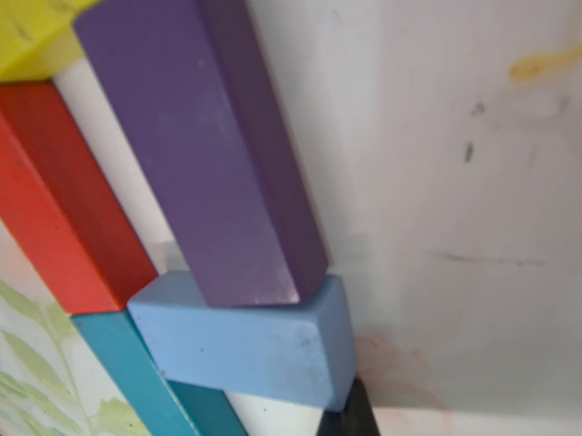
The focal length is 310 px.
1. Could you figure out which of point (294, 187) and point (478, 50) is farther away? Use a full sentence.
Between point (294, 187) and point (478, 50), the more distant from the lens is point (294, 187).
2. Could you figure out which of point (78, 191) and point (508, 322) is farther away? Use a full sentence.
Between point (78, 191) and point (508, 322), the more distant from the lens is point (78, 191).
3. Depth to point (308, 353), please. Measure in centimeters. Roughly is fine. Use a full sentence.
Seen from the camera, point (308, 353) lies at a depth of 7 cm.
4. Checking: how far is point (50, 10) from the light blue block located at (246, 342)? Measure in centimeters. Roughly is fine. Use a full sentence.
The light blue block located at (246, 342) lies at a distance from point (50, 10) of about 7 cm.
